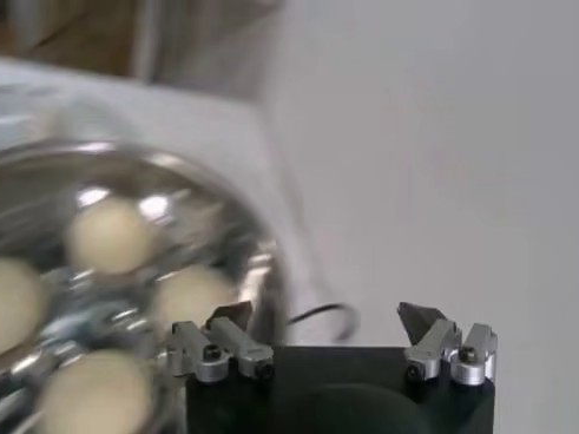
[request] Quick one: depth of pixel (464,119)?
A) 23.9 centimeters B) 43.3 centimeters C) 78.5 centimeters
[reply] B)
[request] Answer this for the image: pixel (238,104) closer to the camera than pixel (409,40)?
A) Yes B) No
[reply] B)
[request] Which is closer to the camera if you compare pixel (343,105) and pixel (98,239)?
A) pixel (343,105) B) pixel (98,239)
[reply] B)
